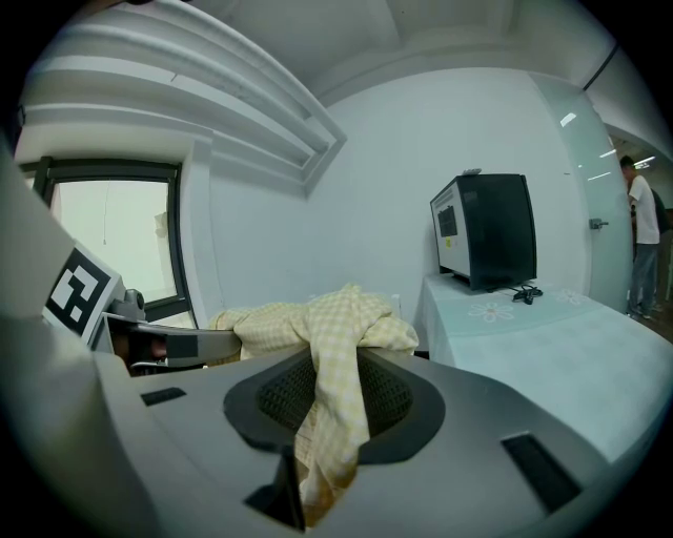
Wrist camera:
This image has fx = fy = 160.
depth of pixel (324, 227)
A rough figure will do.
It's 1435mm away.
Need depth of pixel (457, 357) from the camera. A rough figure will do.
It's 263mm away.
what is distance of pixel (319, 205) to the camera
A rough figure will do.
It's roughly 1433mm from the lens.
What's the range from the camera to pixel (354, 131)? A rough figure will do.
Estimated at 1157mm.
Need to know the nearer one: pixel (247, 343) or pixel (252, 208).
It looks like pixel (247, 343) is nearer.
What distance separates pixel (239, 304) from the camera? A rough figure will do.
About 828mm from the camera.
